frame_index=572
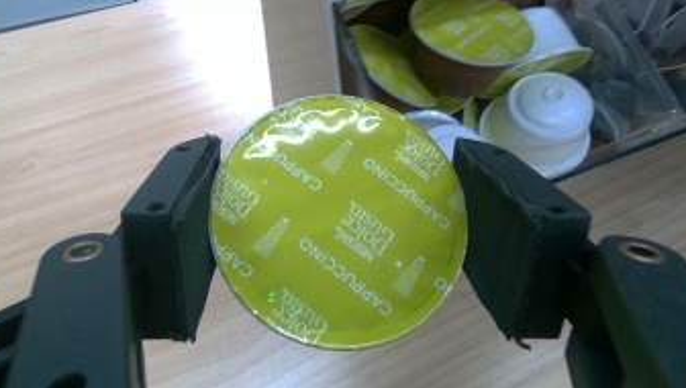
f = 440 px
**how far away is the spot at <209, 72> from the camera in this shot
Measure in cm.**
34 cm.

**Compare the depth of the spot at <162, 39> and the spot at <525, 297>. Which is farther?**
The spot at <162, 39>.

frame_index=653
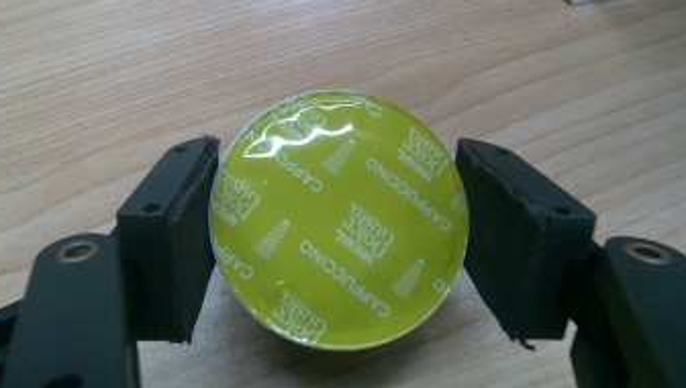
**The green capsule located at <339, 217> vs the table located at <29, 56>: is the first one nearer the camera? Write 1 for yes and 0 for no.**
1

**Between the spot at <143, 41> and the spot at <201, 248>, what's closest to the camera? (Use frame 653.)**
The spot at <201, 248>.

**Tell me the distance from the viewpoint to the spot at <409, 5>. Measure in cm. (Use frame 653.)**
17 cm.

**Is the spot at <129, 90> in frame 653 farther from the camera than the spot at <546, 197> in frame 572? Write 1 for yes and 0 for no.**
1

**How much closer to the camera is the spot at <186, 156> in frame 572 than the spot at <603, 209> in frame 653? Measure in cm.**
5 cm.

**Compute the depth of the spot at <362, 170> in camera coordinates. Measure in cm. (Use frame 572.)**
8 cm.

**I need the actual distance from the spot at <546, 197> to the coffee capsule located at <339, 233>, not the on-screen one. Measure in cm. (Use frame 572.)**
4 cm.

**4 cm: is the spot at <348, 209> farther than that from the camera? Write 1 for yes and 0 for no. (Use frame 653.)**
1

